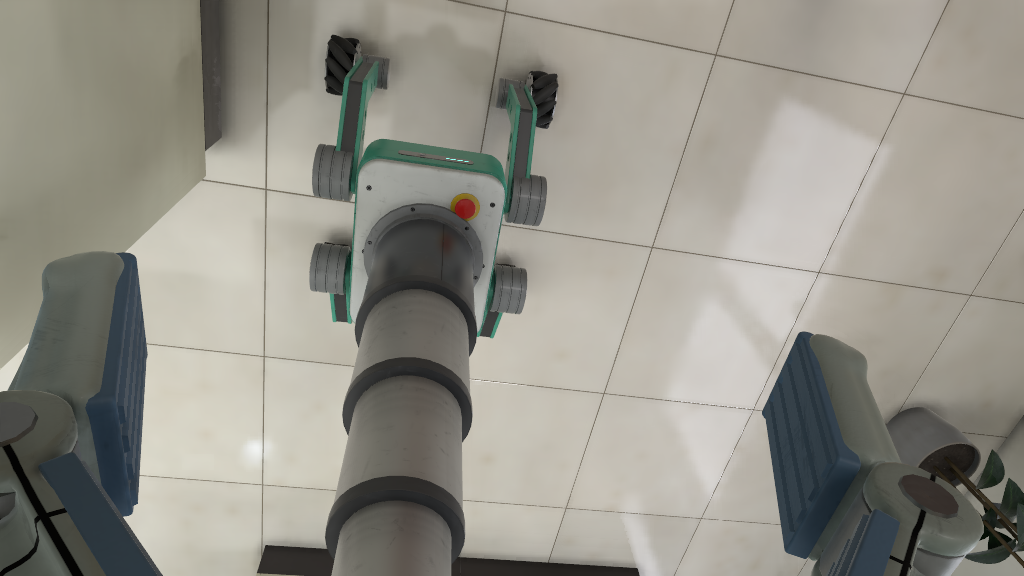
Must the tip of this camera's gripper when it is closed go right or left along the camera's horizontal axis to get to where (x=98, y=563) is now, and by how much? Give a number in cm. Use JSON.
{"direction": "left", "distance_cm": 3.5}

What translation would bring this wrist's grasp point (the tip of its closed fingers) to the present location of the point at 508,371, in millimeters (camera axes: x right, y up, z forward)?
(-4, -211, 1537)

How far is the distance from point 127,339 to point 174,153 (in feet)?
3.735

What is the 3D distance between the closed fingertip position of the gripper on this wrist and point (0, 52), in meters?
0.740

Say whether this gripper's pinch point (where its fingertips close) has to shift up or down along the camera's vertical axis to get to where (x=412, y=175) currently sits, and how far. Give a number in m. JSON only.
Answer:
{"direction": "up", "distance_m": 0.186}

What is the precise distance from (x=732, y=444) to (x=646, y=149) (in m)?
0.968

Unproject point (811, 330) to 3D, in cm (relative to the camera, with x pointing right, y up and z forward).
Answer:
(80.3, -11.4, 167.8)

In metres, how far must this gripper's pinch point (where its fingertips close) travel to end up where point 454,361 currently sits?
0.592

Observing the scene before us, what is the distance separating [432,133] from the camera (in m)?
1.342

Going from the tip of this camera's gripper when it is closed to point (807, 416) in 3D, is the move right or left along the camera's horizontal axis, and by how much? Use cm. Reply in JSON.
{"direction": "right", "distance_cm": 5.8}

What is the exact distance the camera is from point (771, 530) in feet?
6.765

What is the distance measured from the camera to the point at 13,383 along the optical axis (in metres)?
0.086

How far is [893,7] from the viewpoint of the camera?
4.240 feet

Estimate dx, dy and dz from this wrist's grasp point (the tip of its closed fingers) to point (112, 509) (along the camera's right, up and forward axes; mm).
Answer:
(-37, -12, -61)

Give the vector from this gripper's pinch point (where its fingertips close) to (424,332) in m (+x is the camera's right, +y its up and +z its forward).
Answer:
(-0.096, -0.041, 0.597)

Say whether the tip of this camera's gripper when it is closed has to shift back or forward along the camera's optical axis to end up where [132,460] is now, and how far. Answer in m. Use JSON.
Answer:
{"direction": "back", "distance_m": 0.039}

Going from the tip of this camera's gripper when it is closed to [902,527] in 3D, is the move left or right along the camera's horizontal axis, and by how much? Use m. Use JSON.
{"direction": "right", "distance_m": 0.058}

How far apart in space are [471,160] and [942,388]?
1.614 meters

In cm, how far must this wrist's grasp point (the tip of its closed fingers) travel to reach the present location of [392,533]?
42.5

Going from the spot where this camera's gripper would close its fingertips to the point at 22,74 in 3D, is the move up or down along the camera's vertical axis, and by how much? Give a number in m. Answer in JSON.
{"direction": "up", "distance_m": 0.234}
